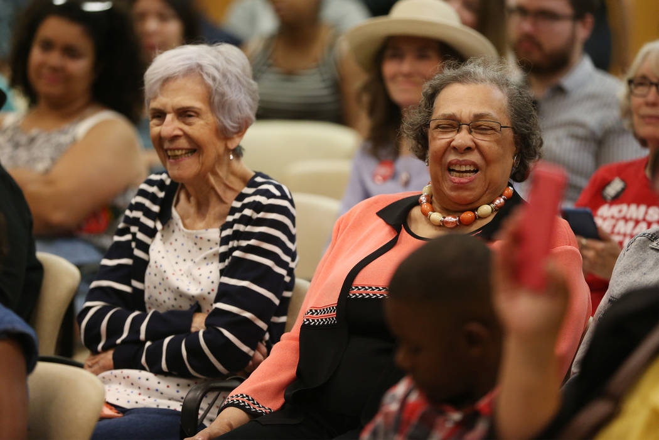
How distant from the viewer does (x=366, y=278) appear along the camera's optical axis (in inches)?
170

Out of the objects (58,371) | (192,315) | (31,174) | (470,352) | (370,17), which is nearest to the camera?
(470,352)

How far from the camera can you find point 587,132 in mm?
7422

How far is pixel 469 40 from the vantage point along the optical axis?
673cm

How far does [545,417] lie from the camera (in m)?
2.67

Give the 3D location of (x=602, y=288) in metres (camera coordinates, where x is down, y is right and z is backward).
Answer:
(0.24, 0.94, -5.61)

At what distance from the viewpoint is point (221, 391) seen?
475 centimetres

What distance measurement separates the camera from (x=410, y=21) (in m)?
6.80

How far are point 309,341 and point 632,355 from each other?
5.34 ft

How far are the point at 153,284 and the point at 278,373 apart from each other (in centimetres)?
84

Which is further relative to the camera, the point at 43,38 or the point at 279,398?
the point at 43,38

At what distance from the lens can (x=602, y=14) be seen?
32.4ft

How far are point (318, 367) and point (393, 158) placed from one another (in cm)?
290

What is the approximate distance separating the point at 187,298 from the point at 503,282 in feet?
8.77

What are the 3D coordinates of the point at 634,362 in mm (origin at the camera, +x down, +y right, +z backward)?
(244, 524, -2805)

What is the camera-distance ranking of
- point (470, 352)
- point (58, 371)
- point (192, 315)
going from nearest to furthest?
point (470, 352) < point (58, 371) < point (192, 315)

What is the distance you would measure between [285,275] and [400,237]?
570 mm

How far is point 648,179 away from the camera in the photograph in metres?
5.67

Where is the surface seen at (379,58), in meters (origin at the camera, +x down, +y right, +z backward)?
(-0.72, 0.22, -7.35)

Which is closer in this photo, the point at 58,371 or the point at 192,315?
the point at 58,371

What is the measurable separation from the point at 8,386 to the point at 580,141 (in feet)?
14.0

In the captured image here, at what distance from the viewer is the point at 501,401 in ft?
8.72

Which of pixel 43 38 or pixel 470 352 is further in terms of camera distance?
pixel 43 38
